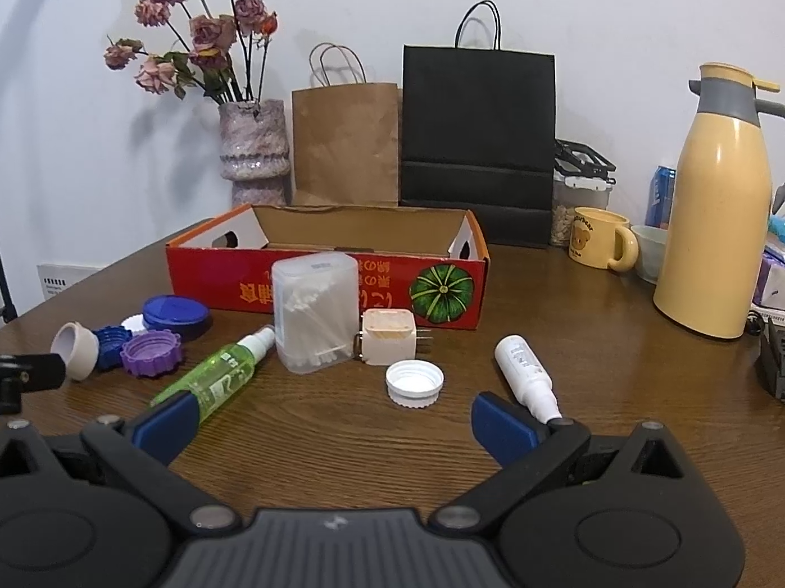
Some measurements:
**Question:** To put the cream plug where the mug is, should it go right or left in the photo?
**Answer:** right

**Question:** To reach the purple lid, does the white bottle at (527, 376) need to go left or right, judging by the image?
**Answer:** left

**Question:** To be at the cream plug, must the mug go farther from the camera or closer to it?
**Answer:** closer

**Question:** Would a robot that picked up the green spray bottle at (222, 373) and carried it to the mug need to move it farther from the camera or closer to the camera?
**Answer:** farther

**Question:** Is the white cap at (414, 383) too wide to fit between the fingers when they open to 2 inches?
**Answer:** no

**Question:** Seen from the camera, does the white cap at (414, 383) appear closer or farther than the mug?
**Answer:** closer

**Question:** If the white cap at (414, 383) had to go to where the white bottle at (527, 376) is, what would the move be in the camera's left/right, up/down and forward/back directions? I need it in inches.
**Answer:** 3.1 inches to the right; 0.2 inches up; 0.6 inches back

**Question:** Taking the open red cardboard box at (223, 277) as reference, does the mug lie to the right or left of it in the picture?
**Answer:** right

